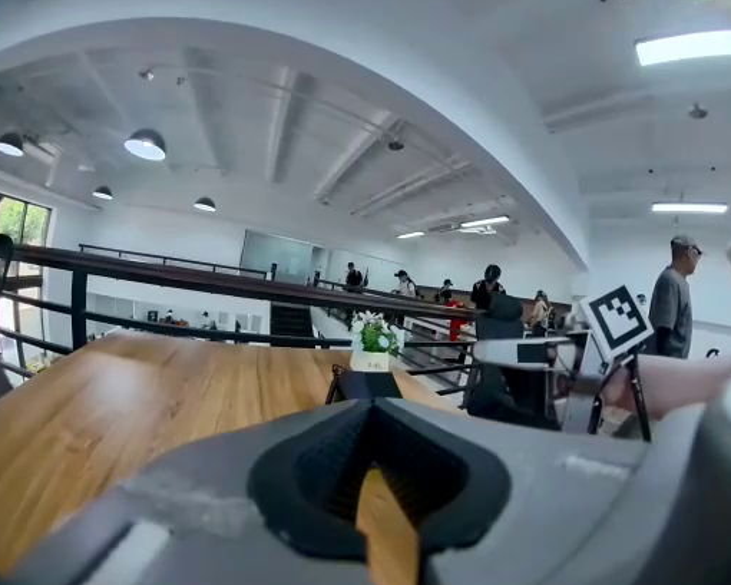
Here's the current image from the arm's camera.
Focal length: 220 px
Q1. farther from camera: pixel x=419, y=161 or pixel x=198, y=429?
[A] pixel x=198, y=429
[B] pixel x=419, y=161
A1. B

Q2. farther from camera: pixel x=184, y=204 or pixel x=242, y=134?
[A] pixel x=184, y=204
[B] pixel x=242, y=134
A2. A

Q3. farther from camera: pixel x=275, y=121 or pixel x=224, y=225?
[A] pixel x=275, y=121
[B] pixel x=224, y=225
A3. B

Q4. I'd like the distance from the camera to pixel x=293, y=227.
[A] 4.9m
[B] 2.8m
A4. A

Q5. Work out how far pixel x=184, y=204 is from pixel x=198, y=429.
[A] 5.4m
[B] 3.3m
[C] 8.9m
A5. A

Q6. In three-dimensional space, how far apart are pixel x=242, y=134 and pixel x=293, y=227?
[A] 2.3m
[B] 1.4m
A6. A

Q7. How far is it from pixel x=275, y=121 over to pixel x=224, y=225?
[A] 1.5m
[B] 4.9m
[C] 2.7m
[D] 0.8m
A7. C

